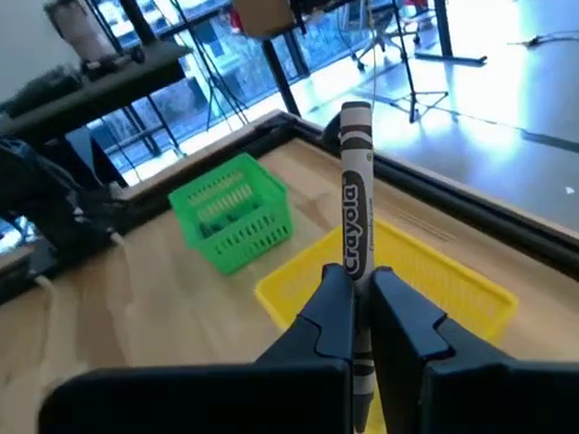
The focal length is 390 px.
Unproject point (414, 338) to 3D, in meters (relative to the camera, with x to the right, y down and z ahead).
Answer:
(0.021, 0.021, 0.065)

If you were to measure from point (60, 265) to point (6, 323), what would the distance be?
0.089 metres

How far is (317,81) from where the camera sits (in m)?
3.713

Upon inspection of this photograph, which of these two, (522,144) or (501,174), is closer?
(501,174)

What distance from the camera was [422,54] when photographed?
3249 millimetres

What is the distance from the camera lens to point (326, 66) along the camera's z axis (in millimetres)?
3796

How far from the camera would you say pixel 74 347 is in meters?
0.430

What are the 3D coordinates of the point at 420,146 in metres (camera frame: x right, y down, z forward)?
(0.763, -0.410, 2.203)

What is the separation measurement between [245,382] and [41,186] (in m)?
0.577

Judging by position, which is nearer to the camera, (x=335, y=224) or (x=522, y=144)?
(x=335, y=224)

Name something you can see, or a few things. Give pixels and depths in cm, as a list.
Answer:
- yellow bin (444,283): 26.1 cm
- grey crayon (355,198): 9.7 cm

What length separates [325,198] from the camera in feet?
1.561

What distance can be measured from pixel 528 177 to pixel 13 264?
1813 millimetres

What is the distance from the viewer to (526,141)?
1.858 meters

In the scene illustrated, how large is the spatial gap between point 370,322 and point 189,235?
0.359 m

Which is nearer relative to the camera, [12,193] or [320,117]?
[12,193]

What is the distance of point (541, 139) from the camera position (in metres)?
1.823

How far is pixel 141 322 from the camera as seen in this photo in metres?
0.421
